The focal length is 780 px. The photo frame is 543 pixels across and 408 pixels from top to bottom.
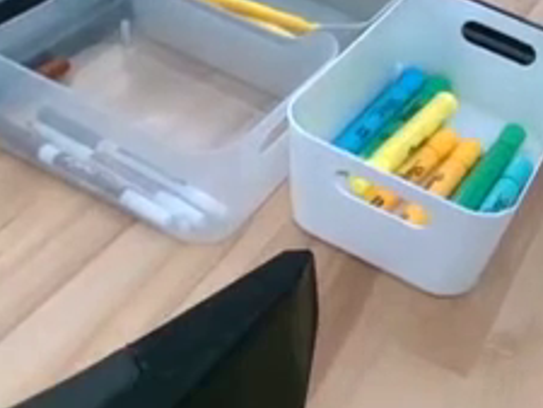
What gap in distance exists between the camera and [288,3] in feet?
2.104

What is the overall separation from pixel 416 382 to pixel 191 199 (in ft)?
0.536

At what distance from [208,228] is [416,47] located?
0.206 meters

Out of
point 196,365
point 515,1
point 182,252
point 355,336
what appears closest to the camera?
point 196,365

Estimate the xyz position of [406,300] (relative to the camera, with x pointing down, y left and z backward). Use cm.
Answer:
(5.5, -7.8, -44.7)

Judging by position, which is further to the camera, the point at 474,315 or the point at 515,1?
the point at 515,1

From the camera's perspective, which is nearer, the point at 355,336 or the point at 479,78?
the point at 355,336

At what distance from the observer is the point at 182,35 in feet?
1.858

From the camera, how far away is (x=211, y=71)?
0.571 meters

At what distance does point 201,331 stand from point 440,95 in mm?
481

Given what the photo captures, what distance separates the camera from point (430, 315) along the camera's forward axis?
0.441 m

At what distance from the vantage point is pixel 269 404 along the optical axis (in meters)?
0.090

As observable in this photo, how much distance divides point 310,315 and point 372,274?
36.1cm

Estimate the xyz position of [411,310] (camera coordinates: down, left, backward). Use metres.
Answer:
(0.061, -0.080, -0.444)

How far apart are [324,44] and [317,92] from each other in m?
0.050

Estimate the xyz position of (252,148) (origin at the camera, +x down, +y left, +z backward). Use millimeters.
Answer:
(-30, 9, -430)

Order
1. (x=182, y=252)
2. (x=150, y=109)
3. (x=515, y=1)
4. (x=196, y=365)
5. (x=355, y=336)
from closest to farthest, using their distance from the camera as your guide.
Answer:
(x=196, y=365), (x=355, y=336), (x=182, y=252), (x=150, y=109), (x=515, y=1)

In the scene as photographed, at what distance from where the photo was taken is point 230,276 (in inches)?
17.89

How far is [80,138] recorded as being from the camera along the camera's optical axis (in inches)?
18.35

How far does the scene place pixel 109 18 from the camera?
583 mm

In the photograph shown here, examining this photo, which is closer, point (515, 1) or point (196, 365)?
point (196, 365)

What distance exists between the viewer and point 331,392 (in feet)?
1.336

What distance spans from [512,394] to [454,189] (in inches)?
5.55
